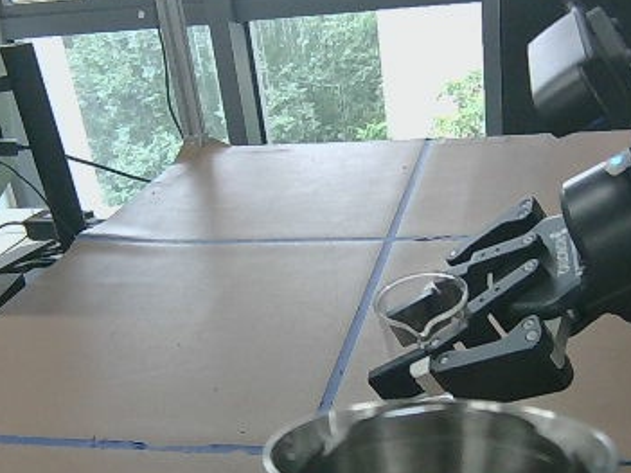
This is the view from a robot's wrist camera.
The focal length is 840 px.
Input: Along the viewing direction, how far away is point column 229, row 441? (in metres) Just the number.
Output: 0.641
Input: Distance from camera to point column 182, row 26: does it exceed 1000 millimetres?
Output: yes
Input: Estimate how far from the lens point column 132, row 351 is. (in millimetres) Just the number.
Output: 796
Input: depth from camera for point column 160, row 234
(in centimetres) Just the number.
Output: 106.8
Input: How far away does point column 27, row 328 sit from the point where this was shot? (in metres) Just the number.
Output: 0.866
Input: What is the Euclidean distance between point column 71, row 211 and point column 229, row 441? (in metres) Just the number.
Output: 0.617
